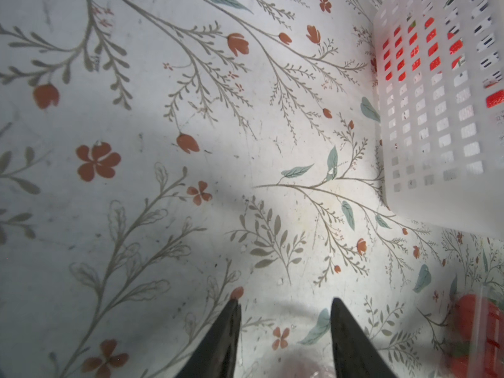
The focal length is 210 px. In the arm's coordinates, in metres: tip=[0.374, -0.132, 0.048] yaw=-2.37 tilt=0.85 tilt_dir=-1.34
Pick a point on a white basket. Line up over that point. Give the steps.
White basket: pixel (486, 152)
Spot straight below the gripper: (255, 294)
Offset right in the picture ≈ 0.091 m
Offset up in the picture ≈ 0.069 m
Picture right, in the arm's axes = (cos(yaw), sin(yaw)) = (cos(-2.37), sin(-2.37)) = (-0.717, -0.697)
Picture up, in the arm's axes = (-sin(yaw), cos(yaw)) = (0.697, -0.717)
Move = offset right × picture right + offset up × picture up = 0.091 × (-0.717, -0.697) + 0.069 × (0.697, -0.717) = (-0.017, -0.113) m
Goal = tip + move = (0.374, -0.132) + (-0.017, -0.113) = (0.357, -0.245) m
Distance to move = √((-0.017)² + (-0.113)²) = 0.114 m
Lined up to begin with (within 0.02 m)? 0.114 ≥ 0.02, so no
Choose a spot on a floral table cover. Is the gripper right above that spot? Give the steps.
Floral table cover: pixel (181, 156)
Spot straight below the gripper: (255, 294)
Offset right in the picture ≈ -0.046 m
Offset up in the picture ≈ 0.069 m
Picture right, in the arm's axes = (cos(yaw), sin(yaw)) = (cos(-2.37), sin(-2.37)) = (-0.717, -0.697)
Picture up, in the arm's axes = (-sin(yaw), cos(yaw)) = (0.697, -0.717)
Move = offset right × picture right + offset up × picture up = -0.046 × (-0.717, -0.697) + 0.069 × (0.697, -0.717) = (0.081, -0.017) m
Goal = tip + move = (0.374, -0.132) + (0.081, -0.017) = (0.455, -0.149) m
Distance to move = √(0.081² + (-0.017)²) = 0.083 m
Lined up (within 0.02 m)? 0.083 ≥ 0.02, so no
